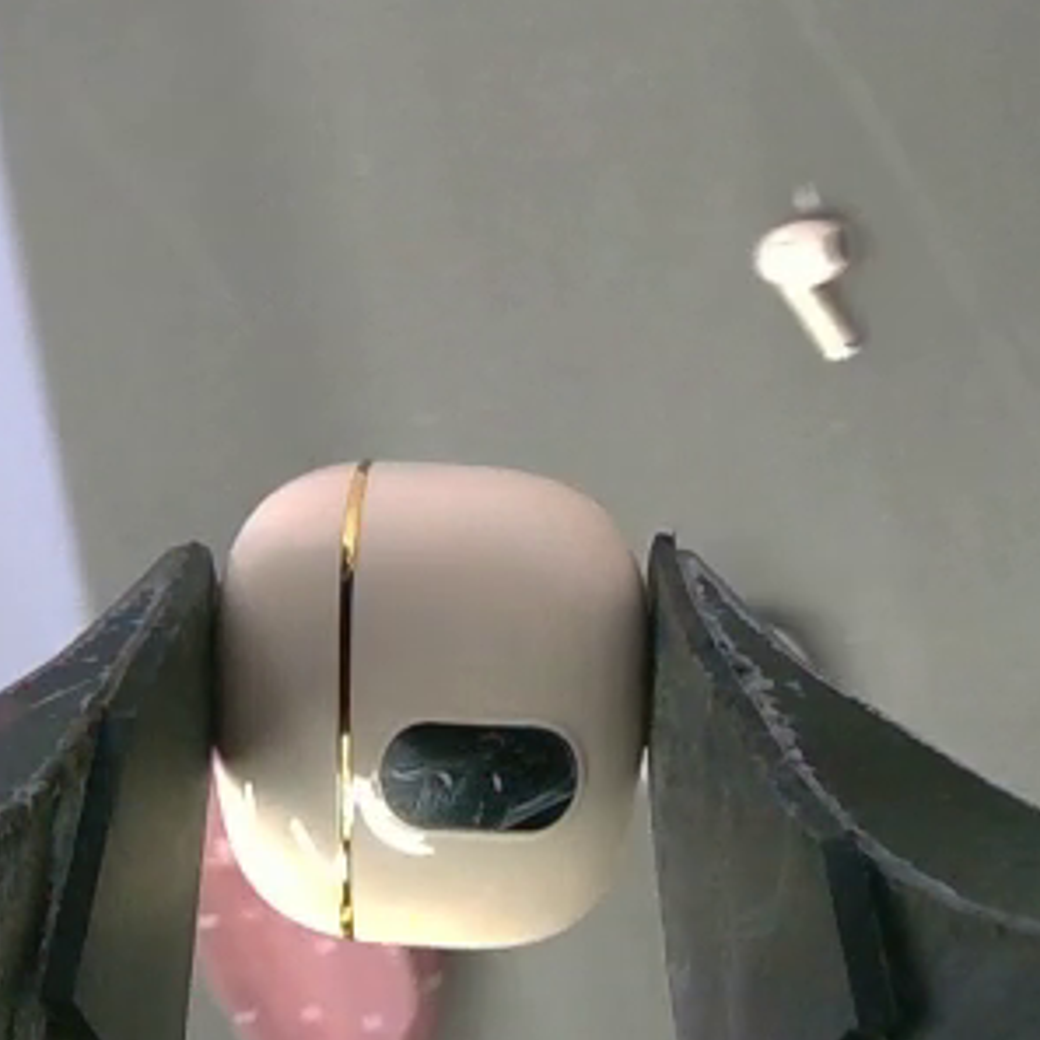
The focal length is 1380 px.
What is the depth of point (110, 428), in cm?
66.4
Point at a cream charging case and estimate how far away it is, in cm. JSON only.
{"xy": [428, 642], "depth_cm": 13.2}
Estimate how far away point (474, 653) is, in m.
0.13
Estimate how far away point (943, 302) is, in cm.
28.7
